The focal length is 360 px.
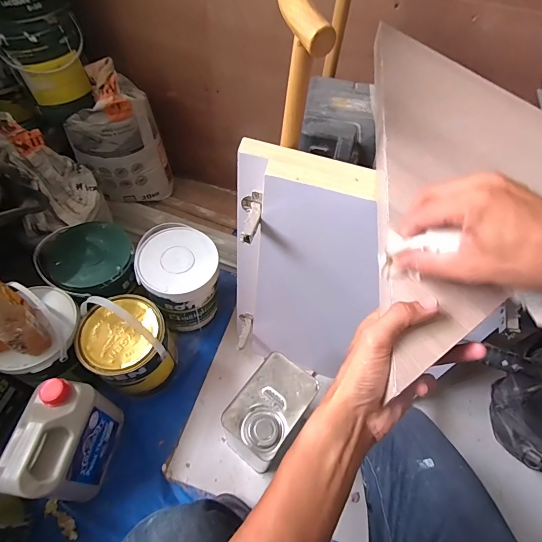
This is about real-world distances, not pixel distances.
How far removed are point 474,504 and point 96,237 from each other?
82.3 cm

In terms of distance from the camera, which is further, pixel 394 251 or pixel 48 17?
pixel 48 17

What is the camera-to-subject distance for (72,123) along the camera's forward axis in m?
0.852

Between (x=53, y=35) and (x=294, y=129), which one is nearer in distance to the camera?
(x=294, y=129)

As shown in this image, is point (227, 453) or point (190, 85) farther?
point (190, 85)

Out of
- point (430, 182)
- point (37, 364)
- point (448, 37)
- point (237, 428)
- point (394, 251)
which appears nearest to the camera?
point (394, 251)

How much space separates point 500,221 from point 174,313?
66.1 cm

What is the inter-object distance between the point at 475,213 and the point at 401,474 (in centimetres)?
43.4

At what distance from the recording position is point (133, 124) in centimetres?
87.0

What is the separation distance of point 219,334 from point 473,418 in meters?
0.627

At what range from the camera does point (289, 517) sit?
0.842 ft

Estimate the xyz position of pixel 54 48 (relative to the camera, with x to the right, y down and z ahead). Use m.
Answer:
(-0.475, -0.490, 0.785)

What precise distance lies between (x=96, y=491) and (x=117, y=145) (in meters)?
0.764

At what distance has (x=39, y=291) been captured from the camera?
0.698 metres

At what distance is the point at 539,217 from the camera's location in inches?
9.75

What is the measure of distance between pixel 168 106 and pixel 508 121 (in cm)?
83.7

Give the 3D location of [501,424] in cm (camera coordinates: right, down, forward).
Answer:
(50.7, 33.9, 78.5)

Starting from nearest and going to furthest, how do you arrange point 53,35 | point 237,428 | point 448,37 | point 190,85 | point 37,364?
point 237,428
point 37,364
point 448,37
point 53,35
point 190,85

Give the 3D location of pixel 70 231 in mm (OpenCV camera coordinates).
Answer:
(-451, -89, 802)

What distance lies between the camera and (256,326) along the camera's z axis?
75.1 cm

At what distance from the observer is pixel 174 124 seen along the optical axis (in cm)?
103.6

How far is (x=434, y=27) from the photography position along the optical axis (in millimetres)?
693

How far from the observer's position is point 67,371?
0.710 metres
